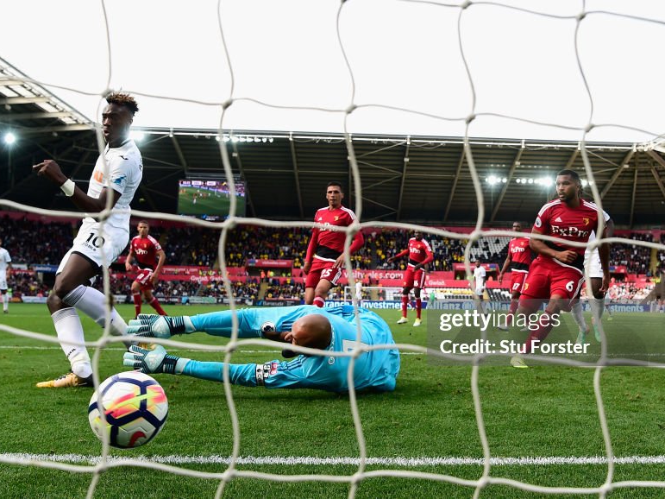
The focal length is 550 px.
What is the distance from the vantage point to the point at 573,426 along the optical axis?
3.10 m

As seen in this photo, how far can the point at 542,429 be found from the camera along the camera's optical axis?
304cm

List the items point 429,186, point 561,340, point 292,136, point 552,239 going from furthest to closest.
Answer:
point 429,186, point 292,136, point 561,340, point 552,239

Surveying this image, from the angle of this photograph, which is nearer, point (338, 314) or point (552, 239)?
point (552, 239)

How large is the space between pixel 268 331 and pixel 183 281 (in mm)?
27128

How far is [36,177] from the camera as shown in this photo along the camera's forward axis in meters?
28.6

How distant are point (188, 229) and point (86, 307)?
3093cm

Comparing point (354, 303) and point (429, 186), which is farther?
point (429, 186)

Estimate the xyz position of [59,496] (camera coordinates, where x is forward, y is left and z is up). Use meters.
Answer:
(2.08, 1.03, -0.93)

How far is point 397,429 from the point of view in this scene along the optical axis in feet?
9.92

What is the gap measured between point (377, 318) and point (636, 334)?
7838 mm

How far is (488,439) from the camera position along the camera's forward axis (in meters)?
2.85

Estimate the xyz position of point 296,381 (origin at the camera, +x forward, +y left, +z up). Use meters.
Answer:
(3.76, 0.25, -0.91)

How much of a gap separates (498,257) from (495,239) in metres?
1.43

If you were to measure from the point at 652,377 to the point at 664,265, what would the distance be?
3217 centimetres

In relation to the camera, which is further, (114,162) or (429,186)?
(429,186)

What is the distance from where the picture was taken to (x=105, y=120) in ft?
13.0

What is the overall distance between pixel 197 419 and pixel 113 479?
3.11ft

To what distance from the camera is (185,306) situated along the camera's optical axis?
25797 millimetres

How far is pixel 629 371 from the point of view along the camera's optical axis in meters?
5.21

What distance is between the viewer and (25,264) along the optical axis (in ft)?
99.1

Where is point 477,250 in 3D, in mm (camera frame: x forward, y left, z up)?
(32402, -8656, -78)

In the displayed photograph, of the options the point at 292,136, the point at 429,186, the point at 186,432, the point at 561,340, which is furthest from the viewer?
the point at 429,186
